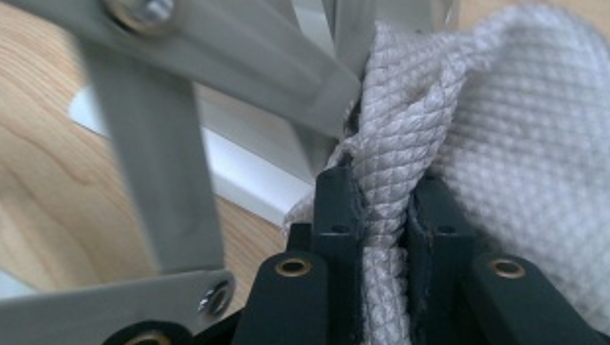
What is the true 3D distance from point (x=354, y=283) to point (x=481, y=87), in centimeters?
~5 centimeters
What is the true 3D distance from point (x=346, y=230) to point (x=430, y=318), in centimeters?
~2 centimeters
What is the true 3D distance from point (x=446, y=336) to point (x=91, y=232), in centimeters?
~13 centimeters
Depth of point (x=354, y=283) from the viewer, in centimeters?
~8 centimeters
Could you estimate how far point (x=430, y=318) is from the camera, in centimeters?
~8 centimeters
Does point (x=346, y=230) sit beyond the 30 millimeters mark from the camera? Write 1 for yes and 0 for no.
1
